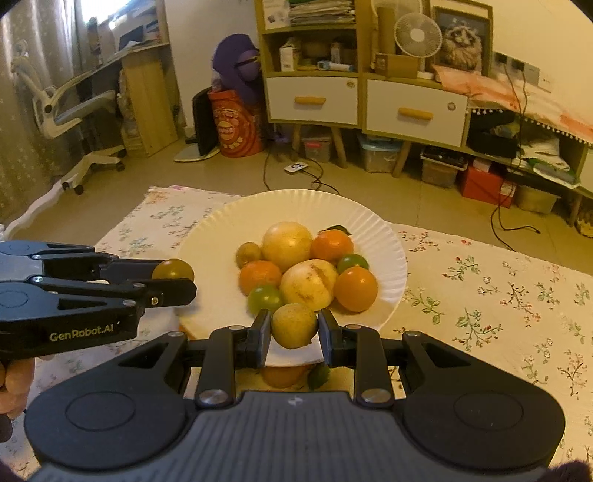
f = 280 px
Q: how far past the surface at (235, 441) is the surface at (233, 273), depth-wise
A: around 22.0 centimeters
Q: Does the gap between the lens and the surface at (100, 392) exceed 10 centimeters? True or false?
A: false
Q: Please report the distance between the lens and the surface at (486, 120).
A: around 68.1 centimeters
